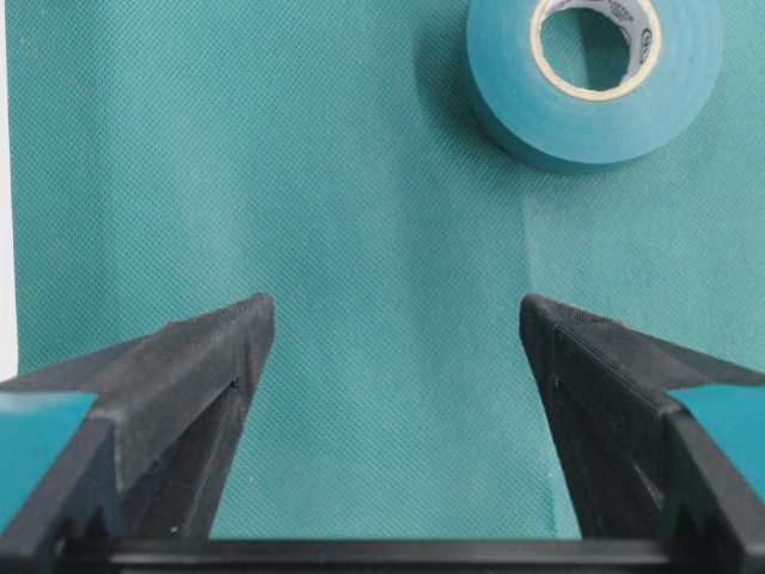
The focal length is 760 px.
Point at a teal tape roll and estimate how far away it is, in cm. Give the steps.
Pixel: (558, 126)
Endpoints: (471, 86), (714, 86)
Size in pixels = 714 - 471 = 243 px
Real size ≈ 6.7 cm
Depth = focal length * real size / size in pixels = 760 * 6.7 / 243 = 21.0 cm
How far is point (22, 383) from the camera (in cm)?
10.7
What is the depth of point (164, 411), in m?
0.110
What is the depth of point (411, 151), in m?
0.227
